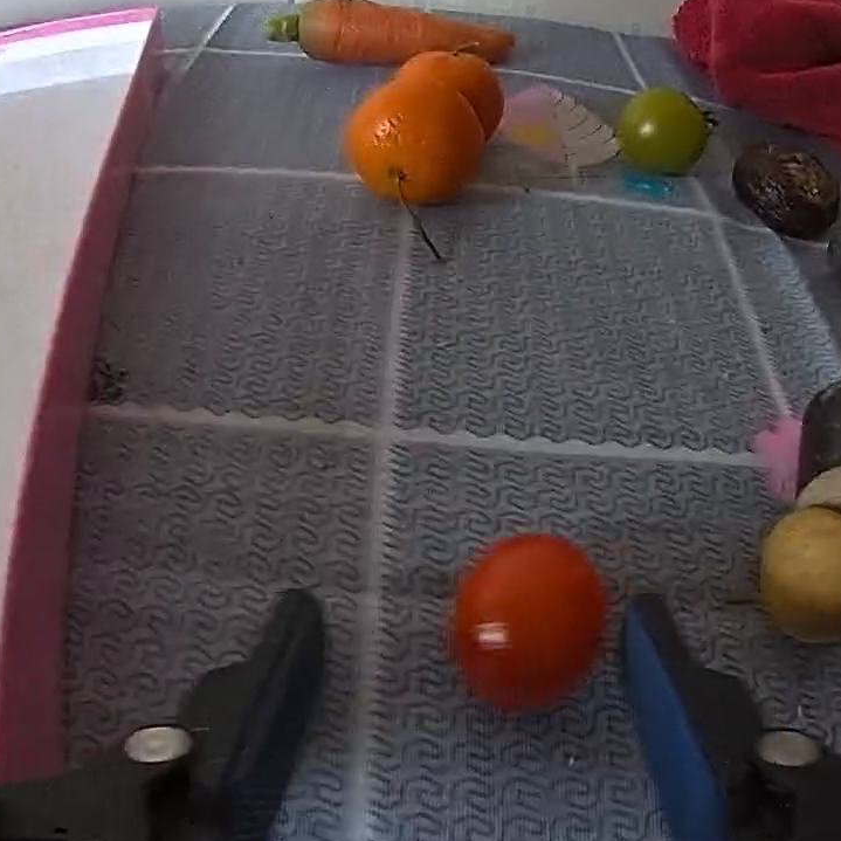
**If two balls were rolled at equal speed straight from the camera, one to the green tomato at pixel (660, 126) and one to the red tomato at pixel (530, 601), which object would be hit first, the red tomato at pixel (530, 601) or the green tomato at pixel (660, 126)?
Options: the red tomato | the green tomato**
the red tomato

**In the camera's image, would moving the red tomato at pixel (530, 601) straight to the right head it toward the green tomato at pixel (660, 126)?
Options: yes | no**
yes

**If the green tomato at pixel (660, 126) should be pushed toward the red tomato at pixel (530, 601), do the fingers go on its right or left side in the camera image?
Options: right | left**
right

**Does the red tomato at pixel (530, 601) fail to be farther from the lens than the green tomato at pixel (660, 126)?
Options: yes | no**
yes

